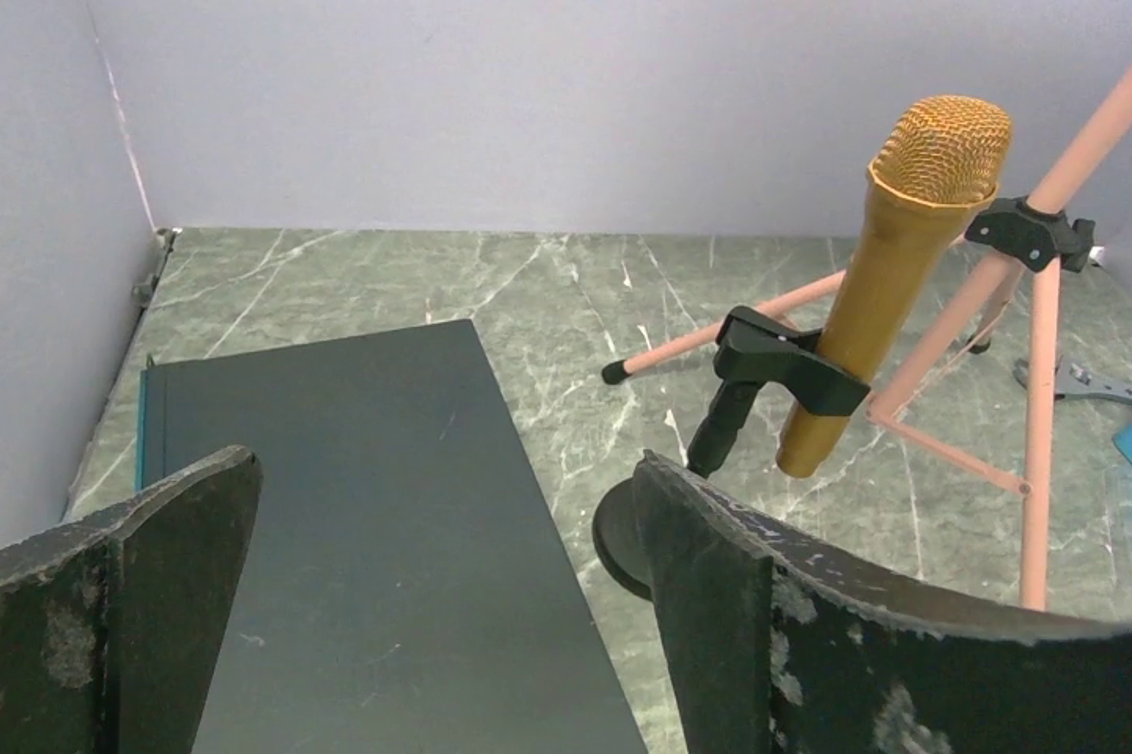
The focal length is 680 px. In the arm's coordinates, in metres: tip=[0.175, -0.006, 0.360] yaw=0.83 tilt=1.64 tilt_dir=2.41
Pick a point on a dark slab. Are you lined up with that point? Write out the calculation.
Dark slab: at (415, 644)
Going straight down, the gripper lands: below the image
Gap right in the image ≈ -0.007 m
Gap up in the image ≈ 0.083 m
Image right, in the arm's axes = (cos(yaw), sin(yaw)) = (cos(0.83), sin(0.83)) = (0.675, 0.738)
Image up, in the arm's axes = (-sin(yaw), cos(yaw)) = (-0.738, 0.675)
Move = gap right × image right + gap up × image up = -0.007 × (0.675, 0.738) + 0.083 × (-0.738, 0.675) = (-0.066, 0.051) m
Goal = tip + move = (0.175, -0.006) + (-0.066, 0.051) = (0.109, 0.045) m
Length of the move = √((-0.066)² + 0.051²) = 0.083 m
Lined up (within 0.02 m)? 0.083 ≥ 0.02, so no
